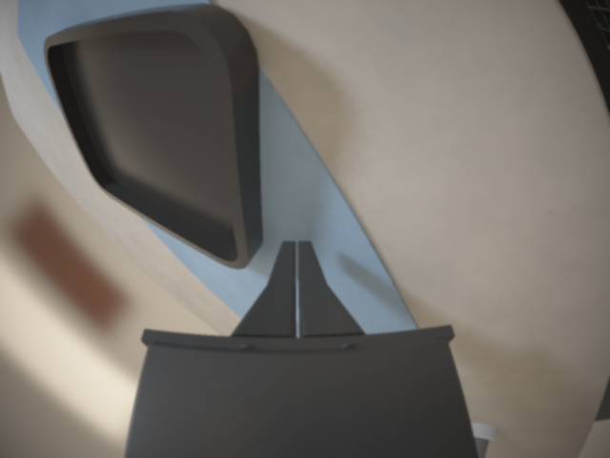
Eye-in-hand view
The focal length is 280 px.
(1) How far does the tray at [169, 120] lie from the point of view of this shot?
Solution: 12.9 cm
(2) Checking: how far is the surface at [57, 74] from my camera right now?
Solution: 13.1 cm
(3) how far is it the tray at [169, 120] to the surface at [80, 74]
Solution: 10.5 cm
